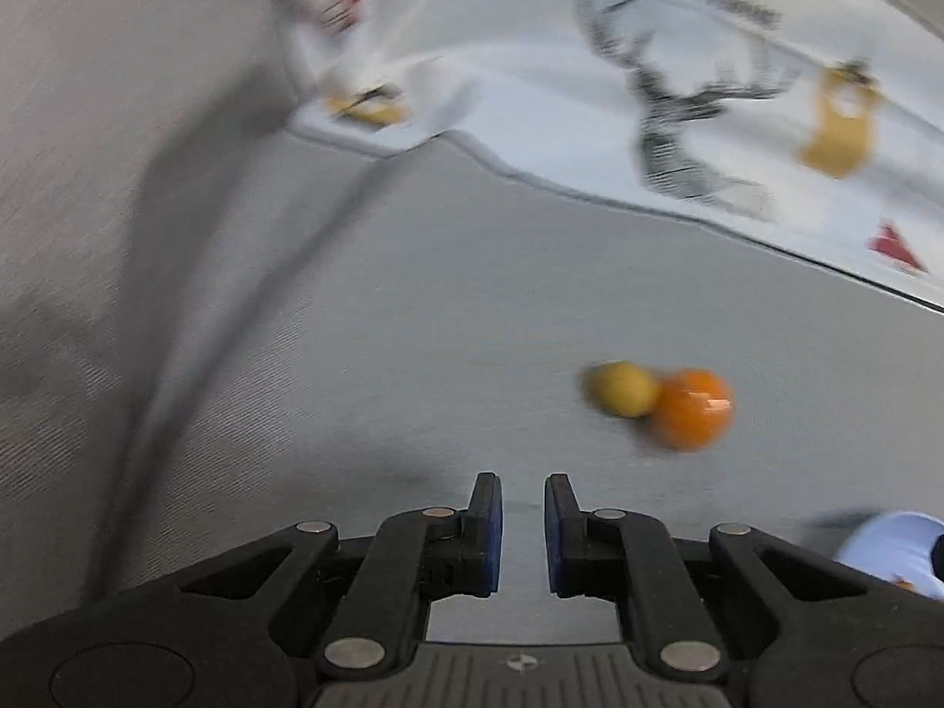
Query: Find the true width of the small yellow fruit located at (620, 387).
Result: 0.034 metres
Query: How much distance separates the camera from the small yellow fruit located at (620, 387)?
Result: 0.266 metres
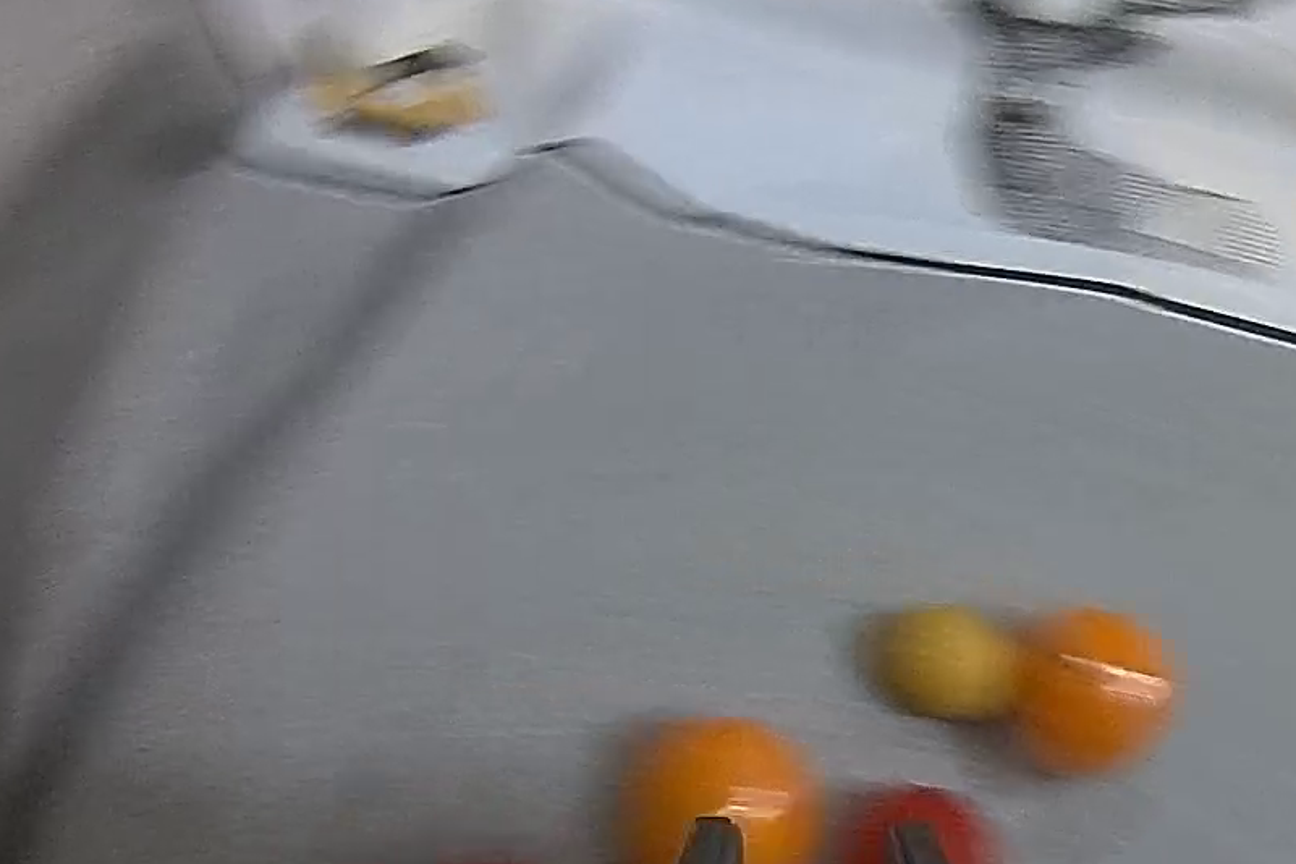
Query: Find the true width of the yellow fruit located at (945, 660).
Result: 0.032 metres
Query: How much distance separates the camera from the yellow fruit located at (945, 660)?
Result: 0.267 metres
